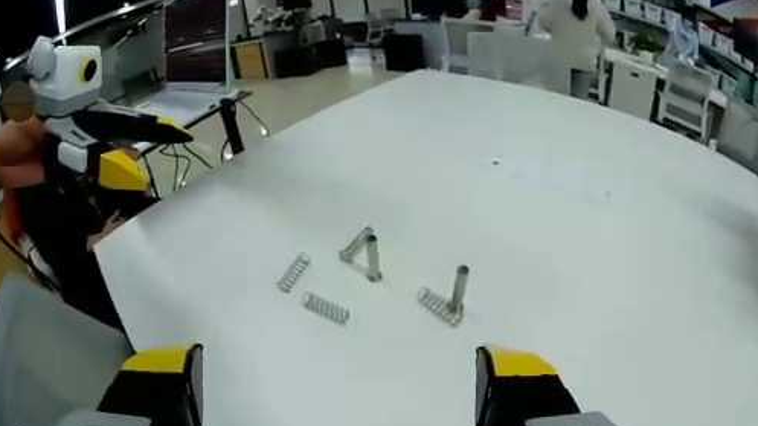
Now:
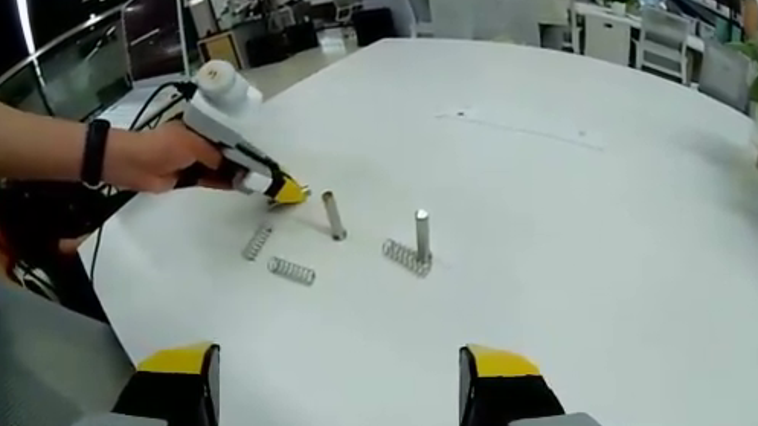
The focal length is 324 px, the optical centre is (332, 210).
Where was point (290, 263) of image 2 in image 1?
[324, 299]
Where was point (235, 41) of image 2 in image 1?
[265, 50]
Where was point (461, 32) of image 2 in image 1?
[493, 70]
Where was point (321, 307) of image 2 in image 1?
[354, 348]
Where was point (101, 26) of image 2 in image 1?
[133, 16]
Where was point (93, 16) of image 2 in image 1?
[127, 4]
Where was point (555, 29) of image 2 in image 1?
[584, 75]
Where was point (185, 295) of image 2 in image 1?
[211, 317]
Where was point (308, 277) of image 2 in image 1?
[342, 316]
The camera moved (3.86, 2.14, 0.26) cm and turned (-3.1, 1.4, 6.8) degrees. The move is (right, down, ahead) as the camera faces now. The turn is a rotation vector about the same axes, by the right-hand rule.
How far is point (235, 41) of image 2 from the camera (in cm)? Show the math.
In image 1: (265, 50)
Lens distortion: too large to triangulate
Depth by eye: about 441.7 cm
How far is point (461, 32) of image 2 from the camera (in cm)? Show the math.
In image 1: (493, 70)
Lens distortion: too large to triangulate
Depth by eye: about 105.8 cm
